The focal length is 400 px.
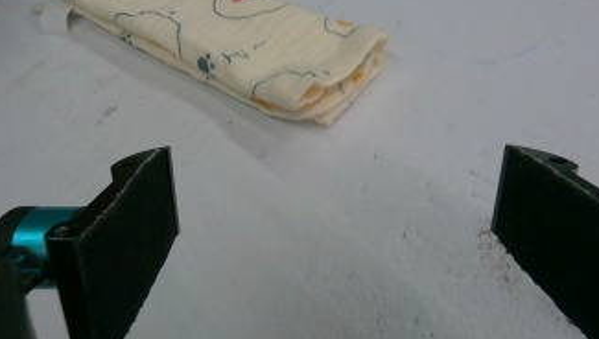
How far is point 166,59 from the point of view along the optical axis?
0.247m

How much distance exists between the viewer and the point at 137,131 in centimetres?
22.8

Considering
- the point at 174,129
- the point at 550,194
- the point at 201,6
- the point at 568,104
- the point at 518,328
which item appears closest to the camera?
the point at 550,194

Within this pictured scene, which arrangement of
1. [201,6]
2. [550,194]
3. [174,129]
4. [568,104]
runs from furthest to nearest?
[201,6]
[174,129]
[568,104]
[550,194]

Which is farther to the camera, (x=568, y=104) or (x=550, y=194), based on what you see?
(x=568, y=104)

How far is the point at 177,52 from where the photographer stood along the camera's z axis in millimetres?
230

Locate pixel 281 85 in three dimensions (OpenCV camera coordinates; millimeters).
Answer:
(-9, -39, 186)

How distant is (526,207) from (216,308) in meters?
0.120

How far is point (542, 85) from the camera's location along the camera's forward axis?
19.6 cm

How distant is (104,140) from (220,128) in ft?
0.233

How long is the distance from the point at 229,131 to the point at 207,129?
0.045 feet

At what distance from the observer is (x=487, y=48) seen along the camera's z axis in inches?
8.56

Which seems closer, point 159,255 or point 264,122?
point 159,255

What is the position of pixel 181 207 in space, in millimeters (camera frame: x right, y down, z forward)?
(-57, 18, 193)

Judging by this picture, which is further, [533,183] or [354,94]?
[354,94]

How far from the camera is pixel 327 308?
0.507 feet

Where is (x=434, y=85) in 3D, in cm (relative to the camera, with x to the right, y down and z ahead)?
(7.0, -4.4, 20.9)

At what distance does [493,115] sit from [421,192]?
5.6 cm

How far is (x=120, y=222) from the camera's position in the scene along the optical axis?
2.96 inches

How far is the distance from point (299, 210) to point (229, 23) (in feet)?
0.419

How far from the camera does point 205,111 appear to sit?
0.228 m

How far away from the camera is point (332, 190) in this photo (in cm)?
18.3

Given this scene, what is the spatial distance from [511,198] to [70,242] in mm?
91
